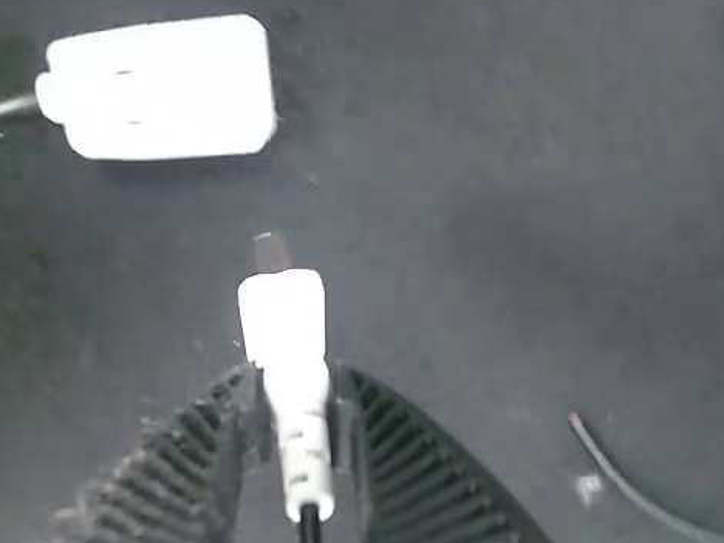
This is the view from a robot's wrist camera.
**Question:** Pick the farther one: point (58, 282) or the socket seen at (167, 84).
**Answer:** point (58, 282)

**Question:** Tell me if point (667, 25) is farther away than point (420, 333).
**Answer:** No.

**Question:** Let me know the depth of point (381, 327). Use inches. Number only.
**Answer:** 8.5

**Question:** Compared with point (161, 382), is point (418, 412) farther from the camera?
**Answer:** No.

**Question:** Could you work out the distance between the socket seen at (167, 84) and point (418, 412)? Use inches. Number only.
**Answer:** 4.2

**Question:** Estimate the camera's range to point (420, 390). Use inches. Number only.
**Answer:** 8.9

